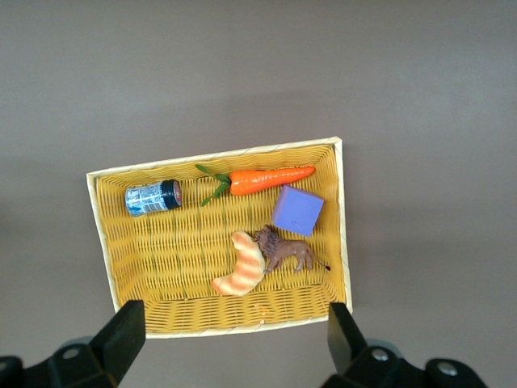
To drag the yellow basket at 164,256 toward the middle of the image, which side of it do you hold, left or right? Right.
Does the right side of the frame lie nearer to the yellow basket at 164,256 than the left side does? No.
